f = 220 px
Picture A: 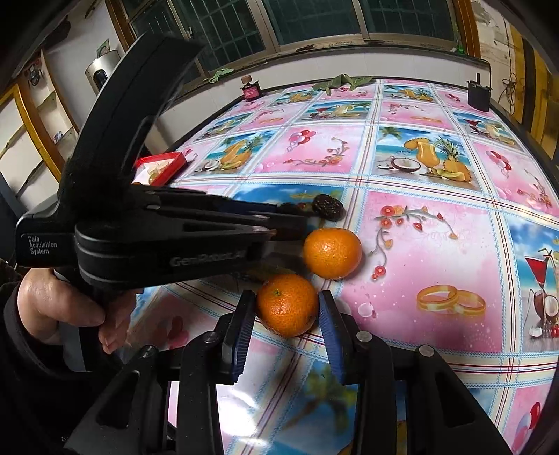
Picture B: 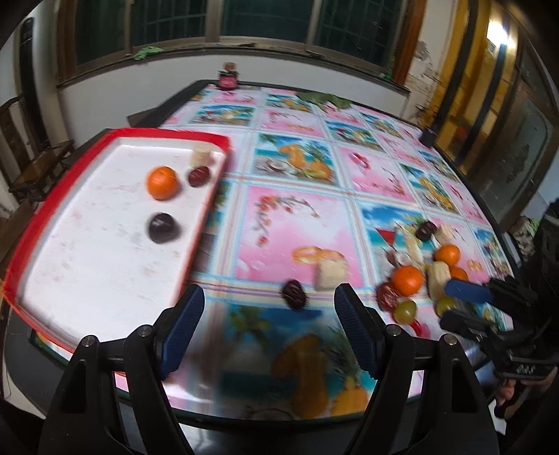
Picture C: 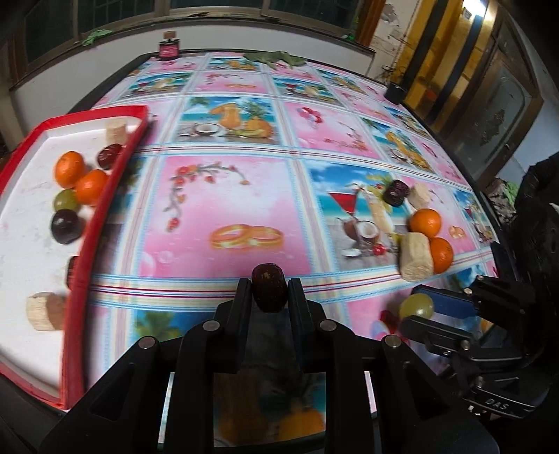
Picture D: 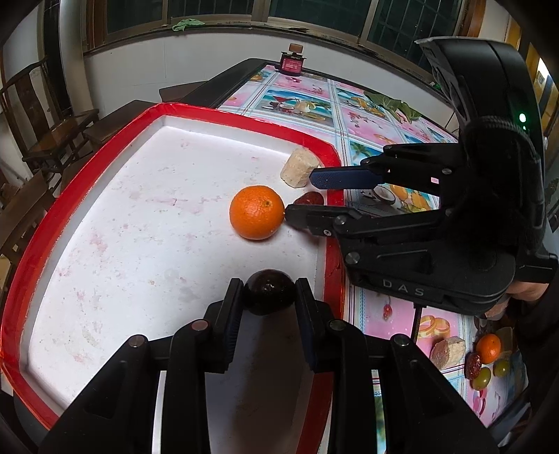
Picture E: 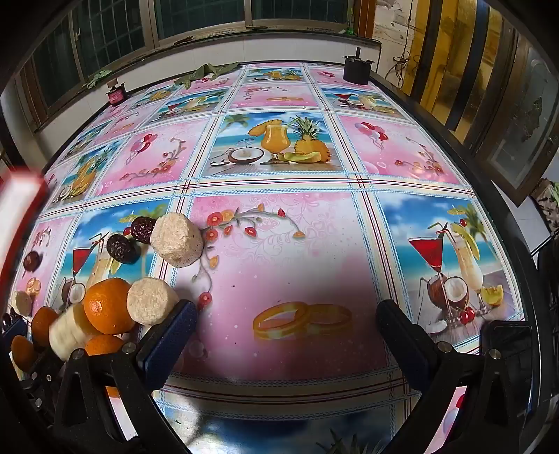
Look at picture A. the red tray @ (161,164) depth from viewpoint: 34.2 centimetres
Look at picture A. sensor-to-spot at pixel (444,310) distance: 10.4 centimetres
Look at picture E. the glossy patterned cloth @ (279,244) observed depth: 13.8 centimetres
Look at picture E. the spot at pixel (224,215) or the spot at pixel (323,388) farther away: the spot at pixel (224,215)
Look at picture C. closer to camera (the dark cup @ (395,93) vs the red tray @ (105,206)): the red tray
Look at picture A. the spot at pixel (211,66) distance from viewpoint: 128.6 centimetres
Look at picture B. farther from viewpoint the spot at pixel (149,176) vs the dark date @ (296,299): the spot at pixel (149,176)
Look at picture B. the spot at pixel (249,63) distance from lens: 104.3 centimetres
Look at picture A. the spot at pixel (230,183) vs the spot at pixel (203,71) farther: the spot at pixel (203,71)
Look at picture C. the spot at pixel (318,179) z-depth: 21.0 centimetres
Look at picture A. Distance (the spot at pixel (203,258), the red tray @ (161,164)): 36.6 centimetres
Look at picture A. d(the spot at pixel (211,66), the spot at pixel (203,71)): 9.1 centimetres
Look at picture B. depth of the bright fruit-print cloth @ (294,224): 23.1 centimetres
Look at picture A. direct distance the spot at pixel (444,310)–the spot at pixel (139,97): 18.9 centimetres
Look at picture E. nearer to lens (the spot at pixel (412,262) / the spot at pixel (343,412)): the spot at pixel (343,412)
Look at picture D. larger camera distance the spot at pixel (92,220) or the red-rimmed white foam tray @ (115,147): the red-rimmed white foam tray @ (115,147)
